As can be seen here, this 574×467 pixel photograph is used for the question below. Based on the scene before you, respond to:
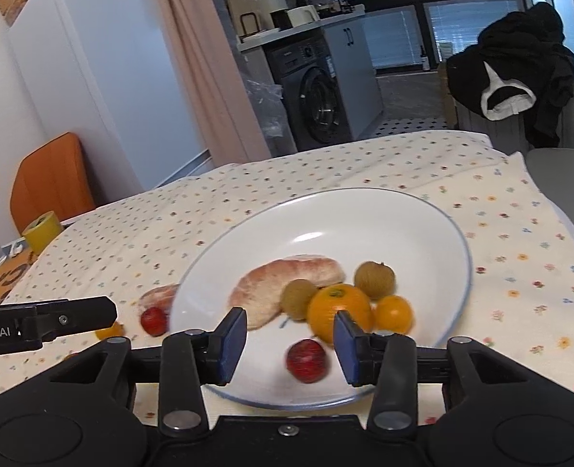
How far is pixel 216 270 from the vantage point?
28.9 cm

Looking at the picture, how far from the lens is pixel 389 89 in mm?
2540

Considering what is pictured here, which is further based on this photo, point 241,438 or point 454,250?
point 454,250

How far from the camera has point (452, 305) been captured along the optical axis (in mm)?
177

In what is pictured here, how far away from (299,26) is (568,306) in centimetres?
182.7

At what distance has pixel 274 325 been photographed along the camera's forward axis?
0.25 m

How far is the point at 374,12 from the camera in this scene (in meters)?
2.30

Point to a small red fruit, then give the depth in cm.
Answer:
(306, 361), 19.4 cm

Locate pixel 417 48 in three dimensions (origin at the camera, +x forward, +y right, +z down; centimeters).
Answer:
(231.8, 98.3, -138.8)

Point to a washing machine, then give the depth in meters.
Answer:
(317, 106), 1.842 meters

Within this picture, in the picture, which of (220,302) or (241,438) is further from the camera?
(220,302)

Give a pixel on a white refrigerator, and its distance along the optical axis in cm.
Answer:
[96, 72], 89.3 cm

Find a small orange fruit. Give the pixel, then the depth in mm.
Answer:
[395, 314], 198 mm

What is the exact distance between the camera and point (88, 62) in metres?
0.86

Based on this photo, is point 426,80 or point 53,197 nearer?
point 53,197

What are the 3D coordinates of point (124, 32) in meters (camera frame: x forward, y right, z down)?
(0.942, -0.528, -0.647)

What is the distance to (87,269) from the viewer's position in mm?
425

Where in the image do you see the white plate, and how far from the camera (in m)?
(432, 221), 0.243 m

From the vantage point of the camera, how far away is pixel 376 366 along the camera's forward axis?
92 mm

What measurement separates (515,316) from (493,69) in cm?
98.1

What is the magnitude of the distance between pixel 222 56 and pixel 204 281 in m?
1.18

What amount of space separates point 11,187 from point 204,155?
2.701 feet
